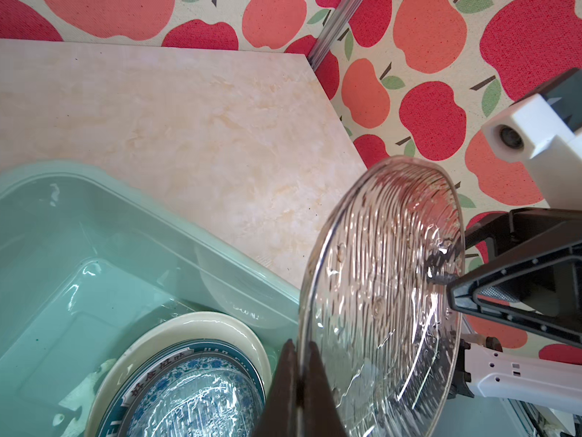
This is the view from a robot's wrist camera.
**Question:** The surface at <267, 126> farther than the surface at <18, 338> by?
**Answer:** 286 mm

**Question:** Kindly provide the distance between the surface at <98, 127> and the surface at <18, 338>.
**Answer:** 276 mm

**Question:** Depth estimate for the surface at <443, 102>, please.
**Answer:** 571 mm

